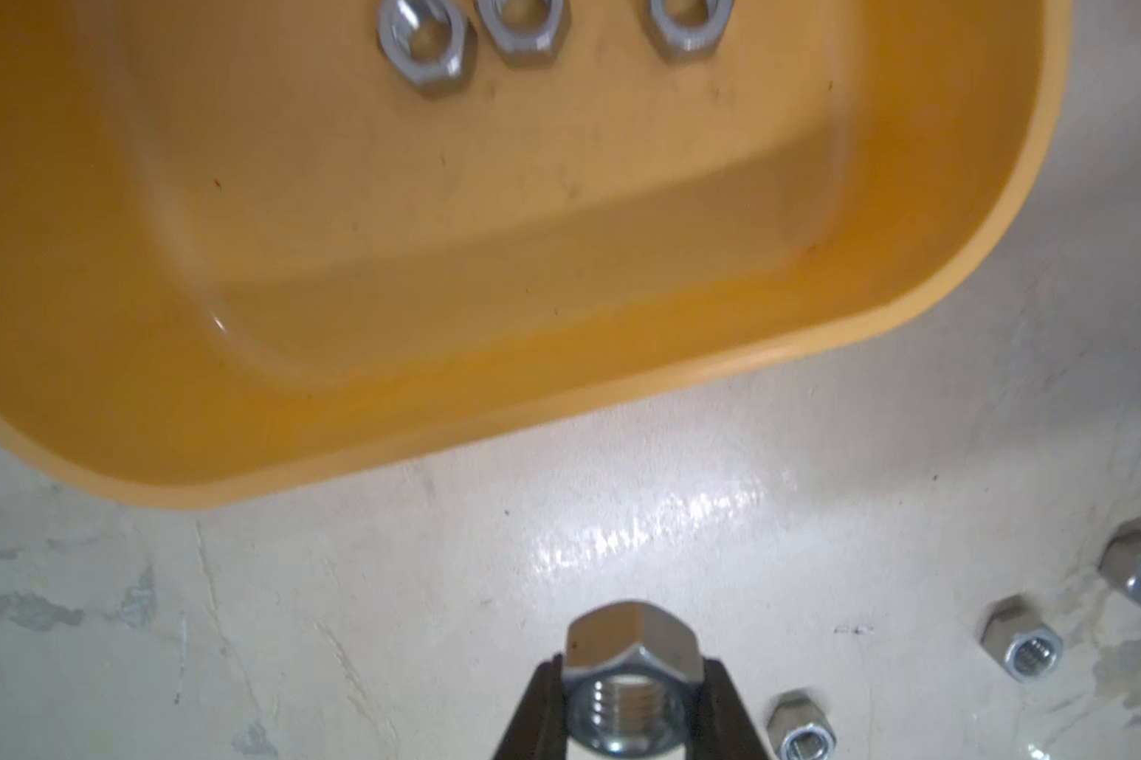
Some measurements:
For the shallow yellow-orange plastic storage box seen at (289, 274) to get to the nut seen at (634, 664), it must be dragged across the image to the right.
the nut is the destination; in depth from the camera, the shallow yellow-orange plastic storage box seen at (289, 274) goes closer
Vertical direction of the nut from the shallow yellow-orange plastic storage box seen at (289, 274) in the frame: down
